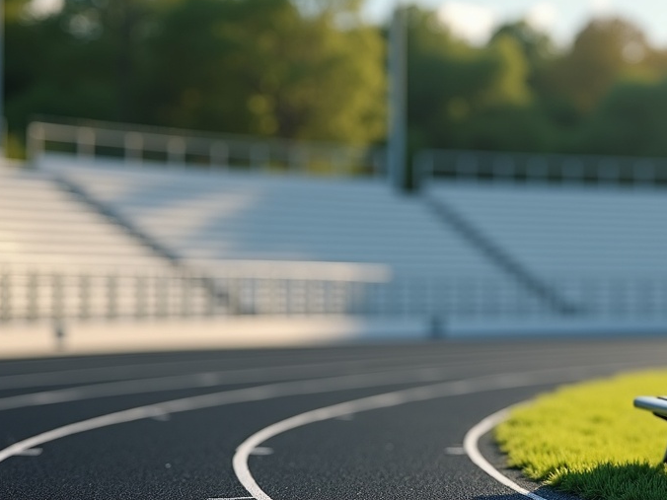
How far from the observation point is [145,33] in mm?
56794

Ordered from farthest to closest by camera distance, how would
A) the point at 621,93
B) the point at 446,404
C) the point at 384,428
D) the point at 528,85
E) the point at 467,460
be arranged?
1. the point at 528,85
2. the point at 621,93
3. the point at 446,404
4. the point at 384,428
5. the point at 467,460

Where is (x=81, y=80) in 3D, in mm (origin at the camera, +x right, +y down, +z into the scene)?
(-11098, -7489, 53867)

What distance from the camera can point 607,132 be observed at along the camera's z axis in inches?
2412

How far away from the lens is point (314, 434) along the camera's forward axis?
10.0m

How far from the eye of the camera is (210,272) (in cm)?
2634

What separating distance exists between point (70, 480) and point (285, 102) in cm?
4444

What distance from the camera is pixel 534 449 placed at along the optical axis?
8.39m

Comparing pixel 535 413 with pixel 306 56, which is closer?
pixel 535 413

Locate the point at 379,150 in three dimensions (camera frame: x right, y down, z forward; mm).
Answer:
(1423, -3077, 36963)

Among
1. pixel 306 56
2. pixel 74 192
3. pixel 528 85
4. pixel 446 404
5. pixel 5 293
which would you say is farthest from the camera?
pixel 528 85

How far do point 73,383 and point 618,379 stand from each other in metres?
6.66

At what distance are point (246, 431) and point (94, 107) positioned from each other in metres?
43.1

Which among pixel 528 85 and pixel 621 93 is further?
pixel 528 85

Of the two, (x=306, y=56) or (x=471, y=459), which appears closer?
(x=471, y=459)

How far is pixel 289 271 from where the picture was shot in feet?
85.3

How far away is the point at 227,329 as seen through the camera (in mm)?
24352

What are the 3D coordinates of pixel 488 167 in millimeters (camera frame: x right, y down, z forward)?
(5129, -2739, 39268)

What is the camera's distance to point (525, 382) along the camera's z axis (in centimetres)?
1493

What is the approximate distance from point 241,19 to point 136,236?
25.8m

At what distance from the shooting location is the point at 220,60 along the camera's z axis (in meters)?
51.4

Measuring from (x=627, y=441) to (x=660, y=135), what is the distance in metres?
52.5

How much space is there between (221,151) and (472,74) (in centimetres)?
3207
